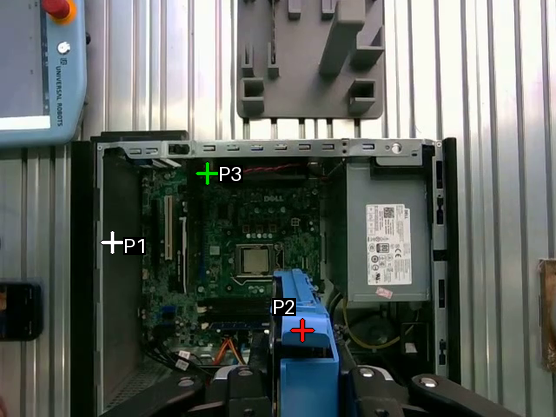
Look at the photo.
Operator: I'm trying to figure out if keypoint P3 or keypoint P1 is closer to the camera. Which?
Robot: keypoint P1
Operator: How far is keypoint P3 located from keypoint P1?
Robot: 14.9 centimetres
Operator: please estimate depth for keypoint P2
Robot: 12.4 centimetres
